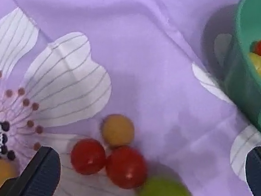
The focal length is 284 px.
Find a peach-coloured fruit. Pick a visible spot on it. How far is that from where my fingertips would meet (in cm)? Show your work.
Where the fingertips would meet: at (155, 147), depth ~ 13.1 cm
Peach-coloured fruit: at (116, 130), depth ~ 21.4 cm
Ahead = object depth - fingertip depth = 21.4 - 13.1 = 8.3 cm
Right of the fingertips ~ -3.0 cm
Down from the fingertips ~ 0.9 cm
Distance = sqrt(ahead**2 + right**2 + down**2) = sqrt(8.3**2 + (-3.0)**2 + 0.9**2) = 8.9 cm
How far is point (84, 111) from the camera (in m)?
0.227
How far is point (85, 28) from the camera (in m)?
0.251
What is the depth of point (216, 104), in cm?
23.4
